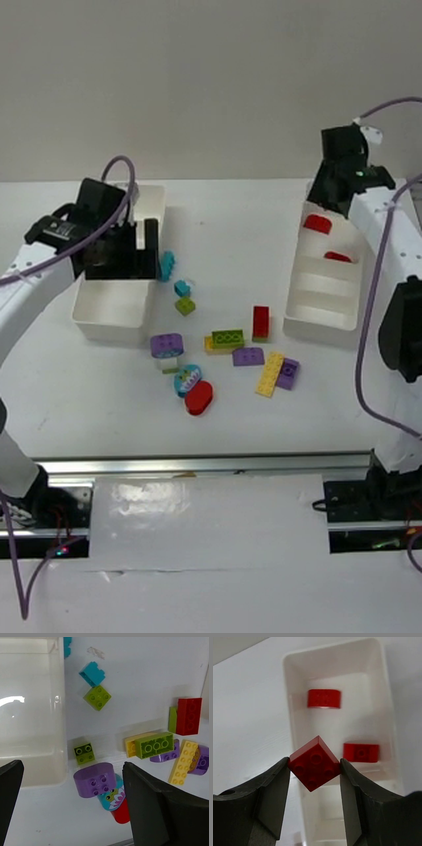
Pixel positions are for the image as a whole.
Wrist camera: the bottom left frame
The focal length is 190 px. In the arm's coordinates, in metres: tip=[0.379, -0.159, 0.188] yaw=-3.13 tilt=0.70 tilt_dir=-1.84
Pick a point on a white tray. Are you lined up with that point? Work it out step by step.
White tray: at (11, 738)
Where the gripper would land if lowered vertically: (51, 733)
Offset right in the image ~ -0.065 m
Offset up in the image ~ -0.006 m
Image right, in the arm's axes = (cos(yaw), sin(yaw)) = (cos(-3.13), sin(-3.13)) = (-1.000, -0.012)
Image up, in the arm's axes = (-sin(yaw), cos(yaw)) = (0.012, -1.000)
Move = offset right * image right + offset up * image up = -0.065 * (-1.000, -0.012) + (-0.006) * (0.012, -1.000) = (0.065, 0.007) m
New position = tip + move = (0.379, -0.159) + (0.065, 0.007) = (0.444, -0.152) m
Distance to move = sqrt(0.065**2 + 0.007**2) = 0.065 m
Lined up (within 0.02 m)? 0.065 >= 0.02, so no
